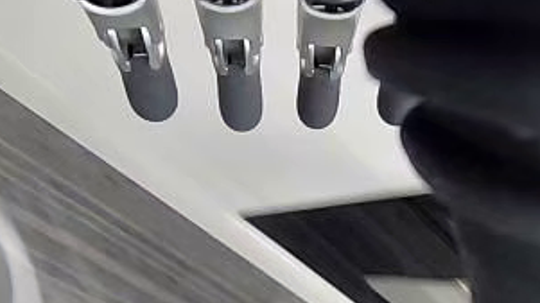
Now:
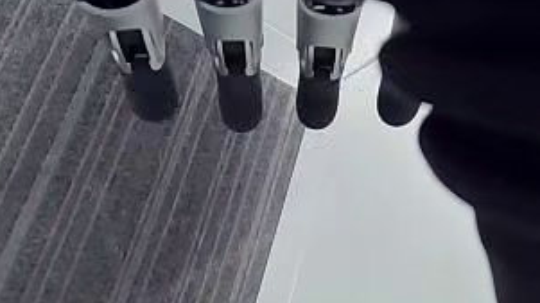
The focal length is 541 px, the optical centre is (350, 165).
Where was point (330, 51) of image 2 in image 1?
on the gripper
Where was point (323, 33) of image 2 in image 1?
on the gripper
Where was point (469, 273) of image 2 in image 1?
out of view
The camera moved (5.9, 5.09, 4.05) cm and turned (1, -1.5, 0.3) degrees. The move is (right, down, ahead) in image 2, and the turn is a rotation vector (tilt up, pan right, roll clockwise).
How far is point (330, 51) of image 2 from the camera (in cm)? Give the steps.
In image 1: it moves with the camera, so can't triangulate
Depth by eye ~ 15.7 cm
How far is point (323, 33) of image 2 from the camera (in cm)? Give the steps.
In image 1: it moves with the camera, so can't triangulate
Depth by eye ~ 15.0 cm
